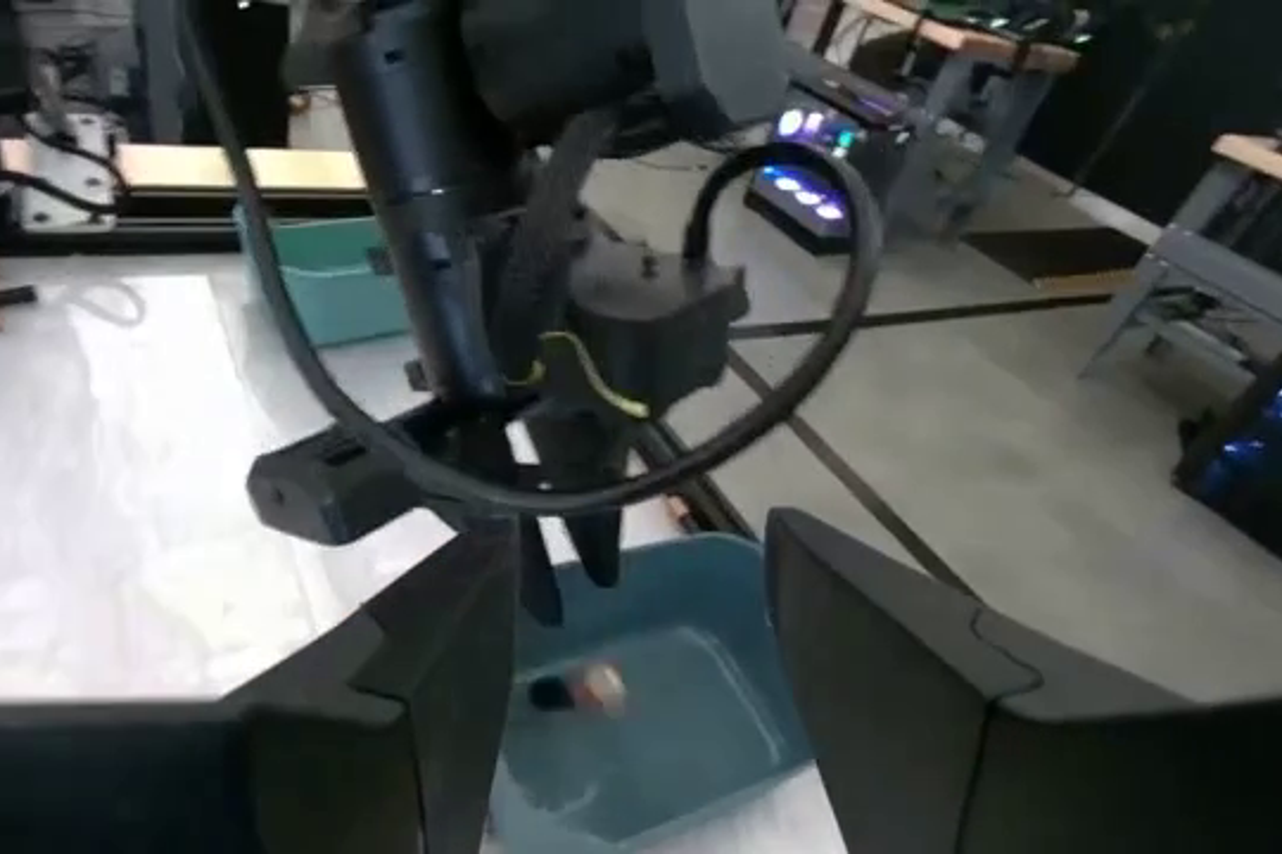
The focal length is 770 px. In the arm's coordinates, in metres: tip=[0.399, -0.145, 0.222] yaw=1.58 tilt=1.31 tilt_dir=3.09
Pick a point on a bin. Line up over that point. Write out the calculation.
Bin: at (689, 722)
Where the gripper would land: below the image
Offset right in the image: about 0.095 m
Offset up in the image: about 0.125 m
Image right, in the arm's axes = (cos(yaw), sin(yaw)) = (cos(1.58), sin(1.58)) = (-0.009, 1.000)
Image up, in the arm's axes = (-sin(yaw), cos(yaw)) = (-1.000, -0.009)
Move = offset right * image right + offset up * image up = 0.095 * (-0.009, 1.000) + 0.125 * (-1.000, -0.009) = (-0.126, 0.094) m
Target = tip + move = (0.399, -0.145) + (-0.126, 0.094) = (0.273, -0.051) m
Distance to move = sqrt((-0.126)^2 + 0.094^2) = 0.157 m
Already lined up (within 0.02 m)? 0.157 >= 0.02, so no
